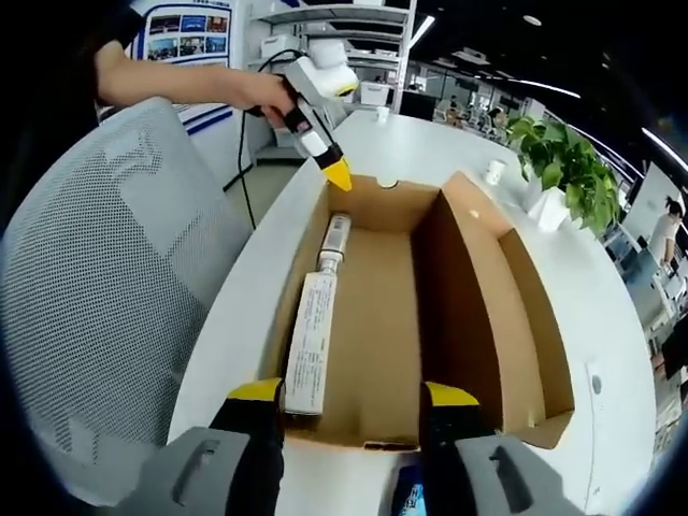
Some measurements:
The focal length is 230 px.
Q1. Guess how far pixel (x=219, y=205) is from the lens. I need it in m. Round it.
A1. 0.28

Q2. Could you estimate how far pixel (x=501, y=226) is from the camera (m)? Round it.
A2. 0.31

Q3. If I'm looking through this camera, how far away is pixel (x=364, y=117) (m)? Round it.
A3. 0.99

Q4. How far from pixel (x=285, y=350) is pixel (x=416, y=342) (m)? Round it.
A4. 0.14

Q5. Would you say pixel (x=177, y=335) or pixel (x=285, y=350) is farther from the camera?
A5. pixel (x=177, y=335)

Q6. Give an estimate of the distance between pixel (x=364, y=117) and pixel (x=177, y=335). I need it in m. Round it.
A6. 1.24

Q7. how far apart pixel (x=219, y=205) and pixel (x=470, y=154)
I need it in m. Round it.
A7. 0.94

